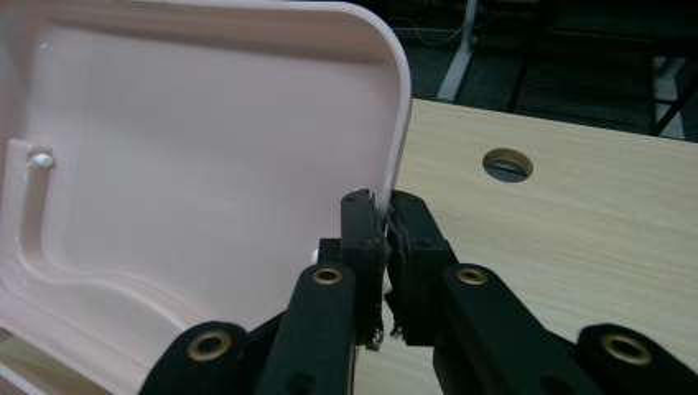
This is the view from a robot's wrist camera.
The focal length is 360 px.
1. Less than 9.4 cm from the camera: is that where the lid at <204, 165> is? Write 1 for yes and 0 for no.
0
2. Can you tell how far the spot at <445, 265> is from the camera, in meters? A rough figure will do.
Around 0.08 m.
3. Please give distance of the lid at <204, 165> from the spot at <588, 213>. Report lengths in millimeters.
Around 329 mm, point to point.
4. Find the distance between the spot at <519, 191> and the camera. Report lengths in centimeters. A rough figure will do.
That's 35 cm.
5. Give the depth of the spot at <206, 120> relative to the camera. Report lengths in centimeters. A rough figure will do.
About 18 cm from the camera.
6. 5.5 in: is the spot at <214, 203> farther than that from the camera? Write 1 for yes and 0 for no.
1
